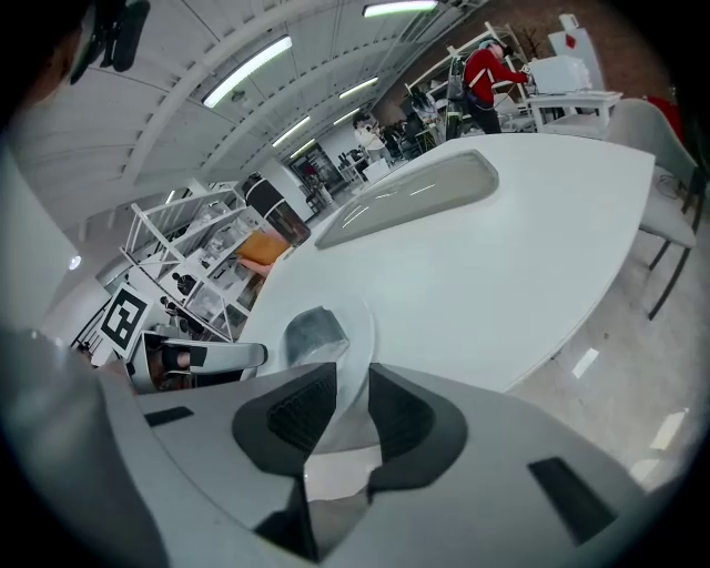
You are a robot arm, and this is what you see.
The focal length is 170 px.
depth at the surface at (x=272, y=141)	3593mm
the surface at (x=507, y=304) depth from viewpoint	88mm
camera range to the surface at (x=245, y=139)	2720mm
